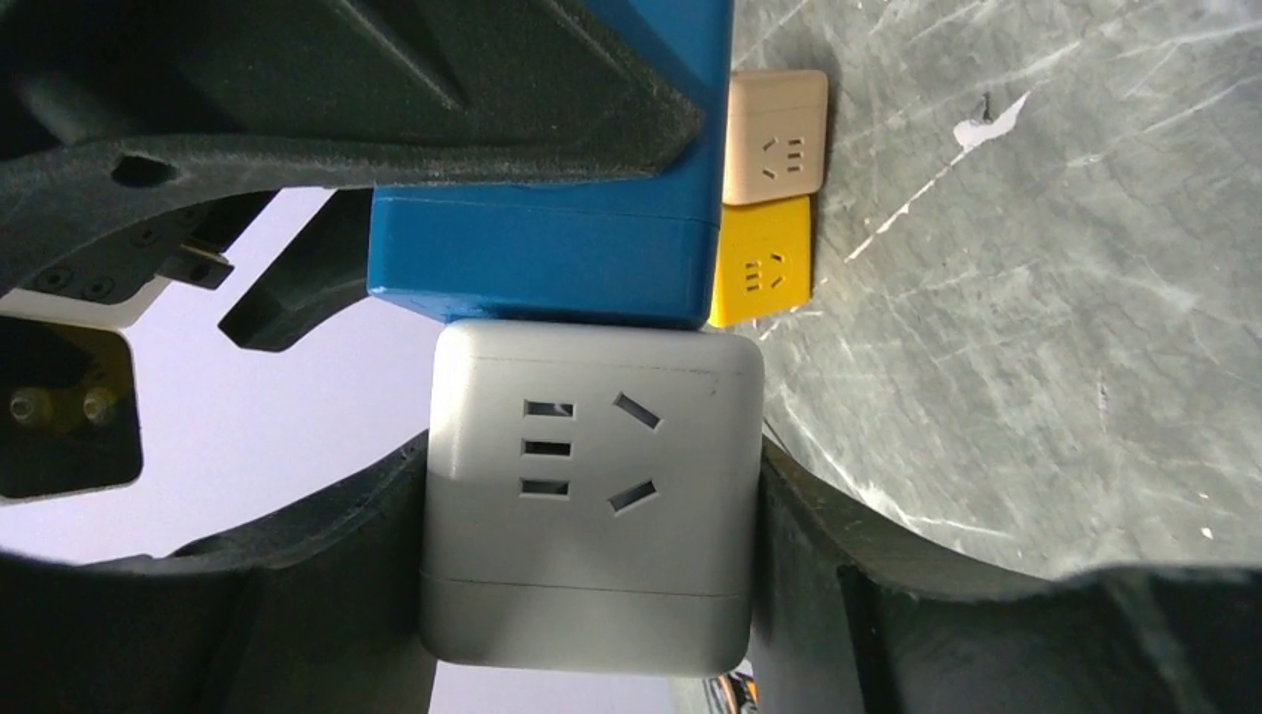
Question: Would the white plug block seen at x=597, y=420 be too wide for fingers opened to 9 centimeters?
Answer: No.

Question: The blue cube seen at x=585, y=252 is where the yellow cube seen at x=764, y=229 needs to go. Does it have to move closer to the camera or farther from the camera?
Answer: Closer.

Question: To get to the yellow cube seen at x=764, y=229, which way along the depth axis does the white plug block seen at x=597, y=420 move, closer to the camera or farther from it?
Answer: Farther.

